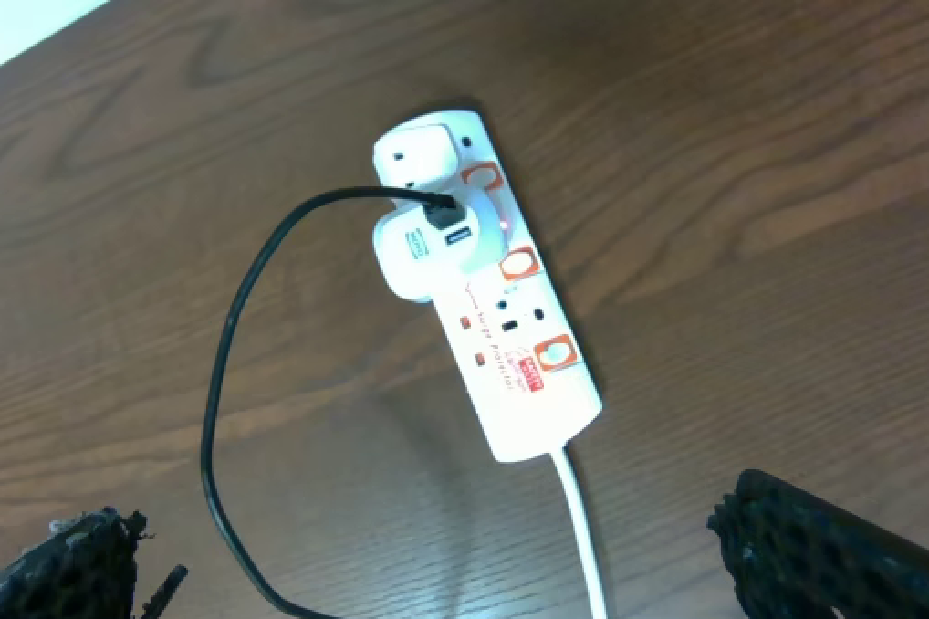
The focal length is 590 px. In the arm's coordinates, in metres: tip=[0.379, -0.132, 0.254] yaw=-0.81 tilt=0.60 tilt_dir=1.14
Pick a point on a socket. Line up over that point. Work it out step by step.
Socket: pixel (495, 320)
Where the gripper would land: (513, 442)
Offset right in the image ≈ -0.009 m
Offset up in the image ≈ 0.067 m
Image right, in the arm's axes = (cos(yaw), sin(yaw)) = (cos(-0.81), sin(-0.81)) = (0.689, -0.724)
Image up, in the arm's axes = (-sin(yaw), cos(yaw)) = (0.724, 0.689)
Move = offset right × image right + offset up × image up = -0.009 × (0.689, -0.724) + 0.067 × (0.724, 0.689) = (0.042, 0.053) m
New position = tip + move = (0.379, -0.132) + (0.042, 0.053) = (0.421, -0.079) m
Length of the move = √(0.042² + 0.053²) = 0.068 m
Lined up before the move (within 0.02 m)? 0.068 ≥ 0.02, so no
